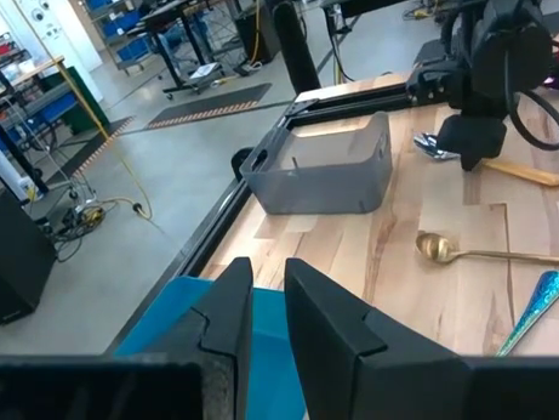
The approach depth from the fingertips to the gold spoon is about 10.9 inches.
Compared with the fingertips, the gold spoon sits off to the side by 8.1 inches right.
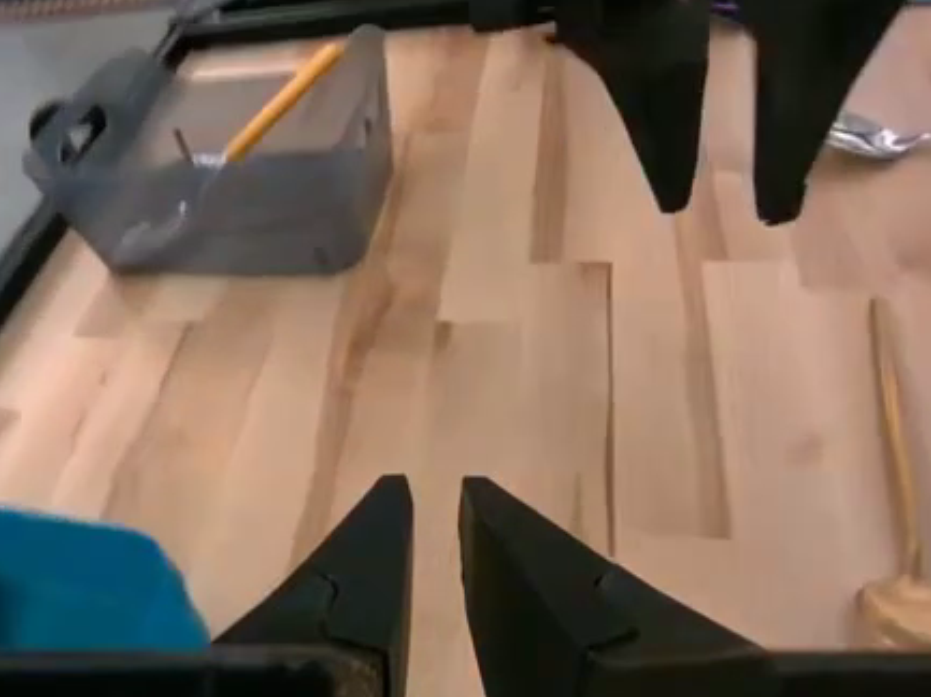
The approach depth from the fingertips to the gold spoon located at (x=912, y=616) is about 3.4 inches.
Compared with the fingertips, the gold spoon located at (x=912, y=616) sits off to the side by 6.4 inches right.
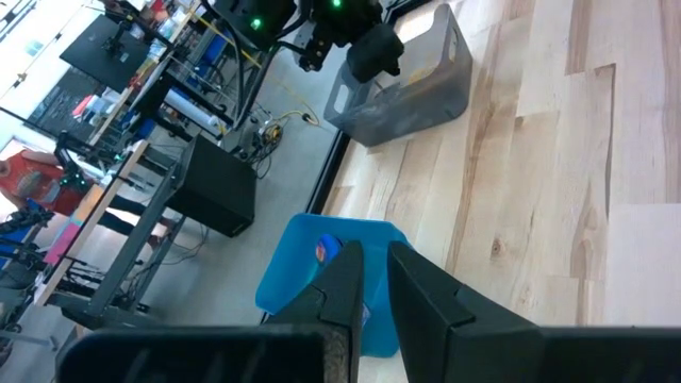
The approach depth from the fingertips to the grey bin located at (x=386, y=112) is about 15.1 inches.
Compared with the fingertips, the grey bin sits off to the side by 1.9 inches right.
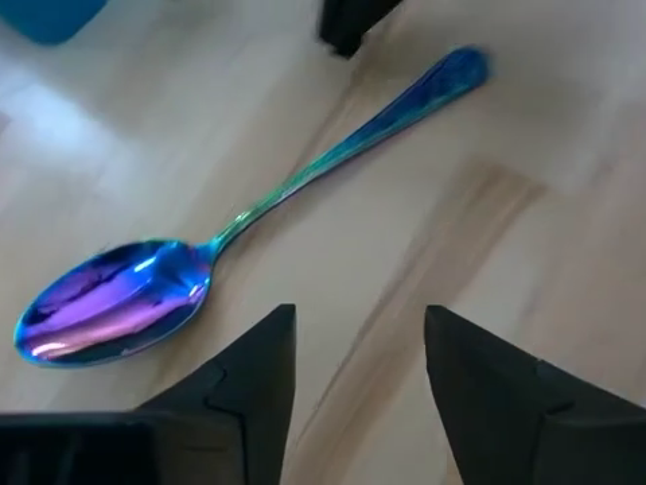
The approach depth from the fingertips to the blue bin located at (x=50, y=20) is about 5.6 inches.
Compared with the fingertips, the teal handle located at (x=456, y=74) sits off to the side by 1.8 inches right.
